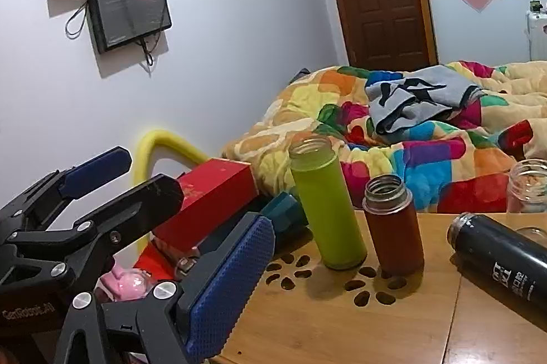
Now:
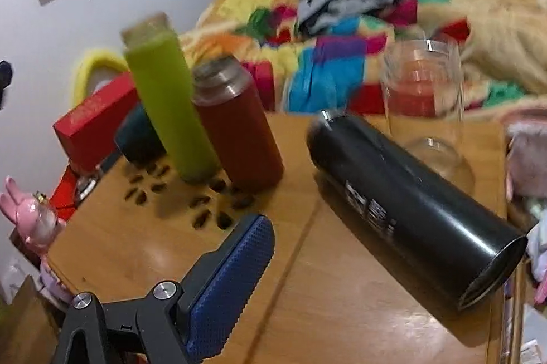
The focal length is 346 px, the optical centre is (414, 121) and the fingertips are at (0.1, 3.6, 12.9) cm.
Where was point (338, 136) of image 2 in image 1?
[480, 232]
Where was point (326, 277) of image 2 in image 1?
[479, 326]
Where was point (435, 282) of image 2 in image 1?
out of view
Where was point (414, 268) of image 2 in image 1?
[544, 309]
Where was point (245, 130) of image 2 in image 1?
[406, 231]
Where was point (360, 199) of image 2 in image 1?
[506, 272]
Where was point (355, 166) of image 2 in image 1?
[499, 251]
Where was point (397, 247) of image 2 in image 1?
[532, 298]
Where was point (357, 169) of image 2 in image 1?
[501, 253]
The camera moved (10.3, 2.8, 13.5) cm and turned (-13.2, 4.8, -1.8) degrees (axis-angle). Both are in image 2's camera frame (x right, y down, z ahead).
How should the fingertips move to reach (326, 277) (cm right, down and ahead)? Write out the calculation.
Same point in image 1: (479, 326)
Lens distortion: too large to triangulate
Depth ≈ 23.4 cm
Right of the camera ≈ -6.6 cm
Down from the camera ≈ 11.7 cm
Offset = (right, down, depth) - fingertips = (-6.6, 11.7, 23.4) - (0.1, 3.6, 12.9) = (-6.7, 8.1, 10.5) cm
Would closing now pinch that exact spot? no
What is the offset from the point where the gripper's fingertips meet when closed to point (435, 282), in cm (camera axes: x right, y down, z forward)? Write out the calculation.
Same point in image 1: out of view, so can't triangulate
Depth ≈ 19.9 cm
Right of the camera ≈ 1.3 cm
Down from the camera ≈ 10.1 cm
Offset = (right, down, depth) - fingertips = (1.3, 10.1, 19.9) - (0.1, 3.6, 12.9) = (1.2, 6.5, 7.0) cm
Would closing now pinch that exact spot? no
